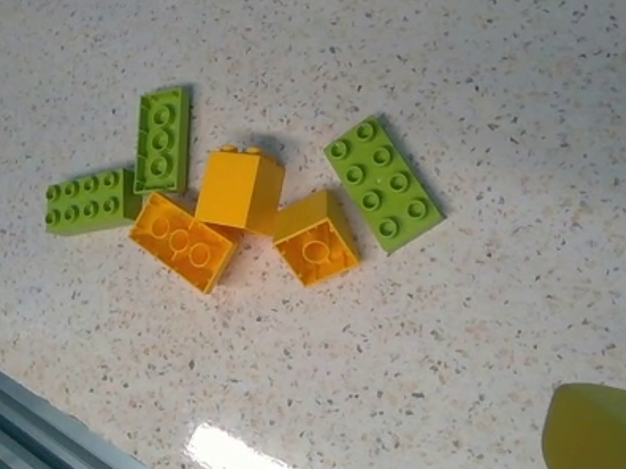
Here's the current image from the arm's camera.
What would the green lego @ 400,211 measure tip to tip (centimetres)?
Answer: 6.3 cm
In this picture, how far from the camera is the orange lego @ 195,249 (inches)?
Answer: 13.3 in
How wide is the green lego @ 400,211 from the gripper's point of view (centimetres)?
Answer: 3.0 cm
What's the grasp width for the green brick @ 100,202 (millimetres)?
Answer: 35 mm
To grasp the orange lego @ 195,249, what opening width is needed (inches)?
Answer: 1.2 in
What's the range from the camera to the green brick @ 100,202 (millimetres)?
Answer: 382 mm
